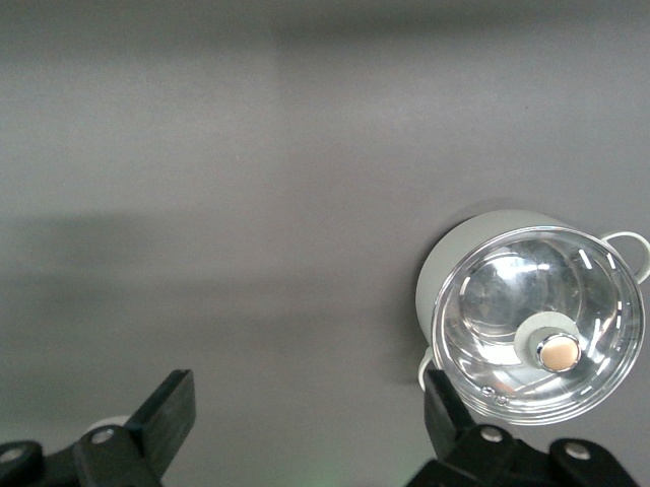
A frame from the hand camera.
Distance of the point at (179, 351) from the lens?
Roughly 636 mm.
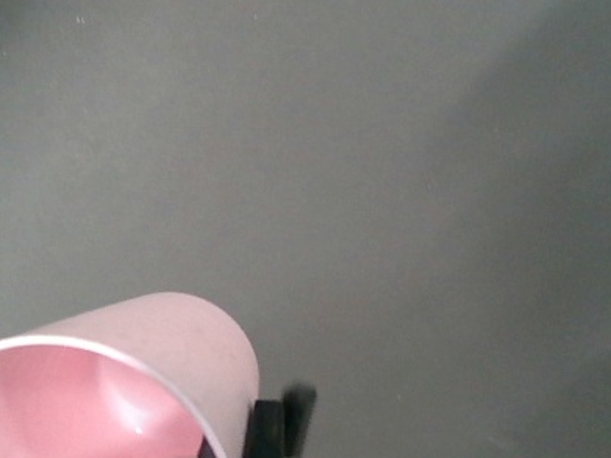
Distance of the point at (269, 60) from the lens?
Roughly 533 mm.
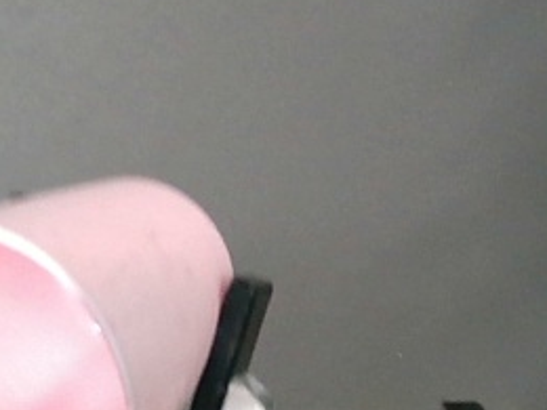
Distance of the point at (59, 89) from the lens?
Roughly 618 mm.
